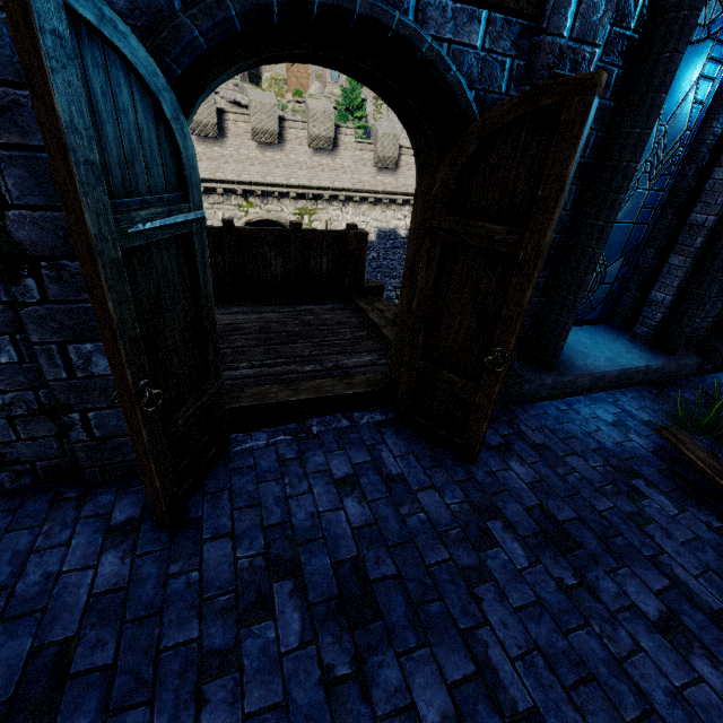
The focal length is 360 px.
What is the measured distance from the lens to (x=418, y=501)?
2.71 meters

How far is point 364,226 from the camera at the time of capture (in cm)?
2400

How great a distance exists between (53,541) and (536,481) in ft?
11.2

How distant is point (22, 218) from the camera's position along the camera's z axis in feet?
5.75

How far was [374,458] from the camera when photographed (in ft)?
10.0

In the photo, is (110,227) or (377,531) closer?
(110,227)

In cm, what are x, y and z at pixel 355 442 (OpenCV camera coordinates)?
(-6, 72, 320)

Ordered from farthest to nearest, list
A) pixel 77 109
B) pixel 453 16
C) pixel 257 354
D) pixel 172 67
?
1. pixel 257 354
2. pixel 453 16
3. pixel 172 67
4. pixel 77 109

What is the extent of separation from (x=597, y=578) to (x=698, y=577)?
719mm

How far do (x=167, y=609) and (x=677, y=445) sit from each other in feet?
13.3

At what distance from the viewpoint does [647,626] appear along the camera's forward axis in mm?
2086

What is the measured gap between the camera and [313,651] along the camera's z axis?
1.84 meters

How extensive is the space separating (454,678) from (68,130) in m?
2.86

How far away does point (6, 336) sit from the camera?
2.03m

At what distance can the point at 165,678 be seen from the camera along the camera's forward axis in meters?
1.69

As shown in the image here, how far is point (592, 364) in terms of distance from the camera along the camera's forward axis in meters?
3.58

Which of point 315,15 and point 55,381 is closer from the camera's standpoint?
point 315,15

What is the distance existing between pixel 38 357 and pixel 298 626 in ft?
6.87

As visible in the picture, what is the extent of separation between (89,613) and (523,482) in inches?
117

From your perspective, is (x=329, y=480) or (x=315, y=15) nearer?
(x=315, y=15)

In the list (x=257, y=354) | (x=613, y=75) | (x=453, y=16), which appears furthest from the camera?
(x=257, y=354)

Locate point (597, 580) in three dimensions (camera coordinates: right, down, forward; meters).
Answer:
(1.50, 1.39, 2.30)

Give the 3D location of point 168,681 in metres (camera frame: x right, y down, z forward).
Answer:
(-0.90, 1.49, 1.68)
